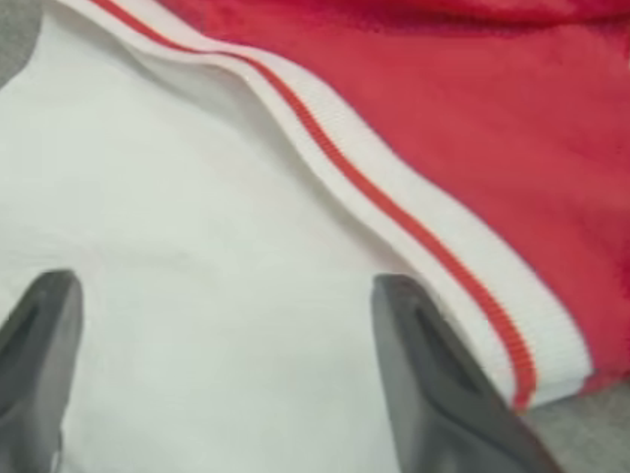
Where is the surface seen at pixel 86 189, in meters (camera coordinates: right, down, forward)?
(-0.051, -0.010, 0.160)

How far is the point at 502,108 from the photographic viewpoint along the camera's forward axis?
171 mm

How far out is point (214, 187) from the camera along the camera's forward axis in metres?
0.163

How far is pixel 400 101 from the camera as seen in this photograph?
0.172 metres

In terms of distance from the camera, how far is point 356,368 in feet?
0.460

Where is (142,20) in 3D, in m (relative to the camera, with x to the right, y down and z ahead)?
(-0.042, -0.053, 0.178)

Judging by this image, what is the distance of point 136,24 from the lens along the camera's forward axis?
0.580ft

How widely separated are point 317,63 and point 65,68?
63mm

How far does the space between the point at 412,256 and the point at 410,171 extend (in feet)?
0.072

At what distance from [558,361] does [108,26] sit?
125mm

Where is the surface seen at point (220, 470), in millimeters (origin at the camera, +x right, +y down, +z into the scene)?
(-17, 41, 128)

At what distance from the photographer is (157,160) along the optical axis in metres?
0.166

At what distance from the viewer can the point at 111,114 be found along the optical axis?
0.171 metres

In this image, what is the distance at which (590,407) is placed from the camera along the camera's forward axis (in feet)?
0.462

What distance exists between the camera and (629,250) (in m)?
0.150

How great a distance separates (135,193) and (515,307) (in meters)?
0.081

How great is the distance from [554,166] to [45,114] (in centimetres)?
11.5
